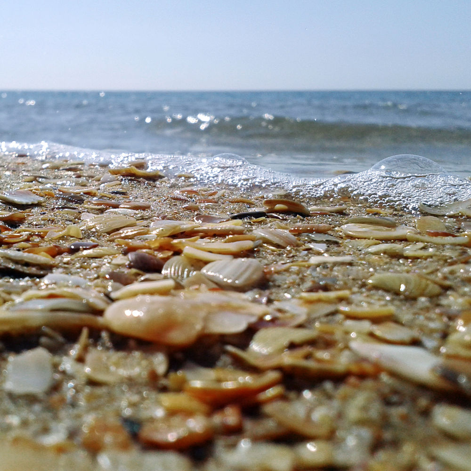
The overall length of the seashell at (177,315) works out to 28 mm.
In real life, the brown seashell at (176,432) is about 10 mm long.
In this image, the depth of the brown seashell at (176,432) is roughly 97 mm.
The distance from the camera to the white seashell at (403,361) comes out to 108 mm.
